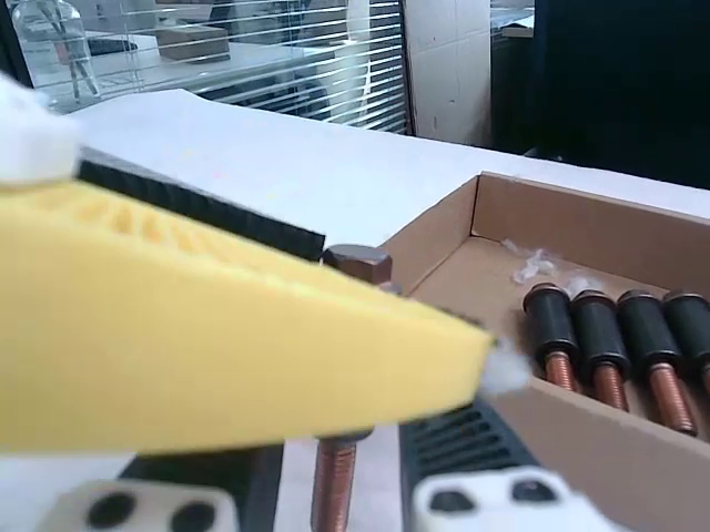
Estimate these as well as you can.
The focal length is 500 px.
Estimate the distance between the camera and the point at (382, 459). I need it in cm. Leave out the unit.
18
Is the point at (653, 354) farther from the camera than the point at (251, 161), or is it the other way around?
point at (251, 161)
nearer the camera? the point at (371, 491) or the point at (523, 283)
point at (371, 491)
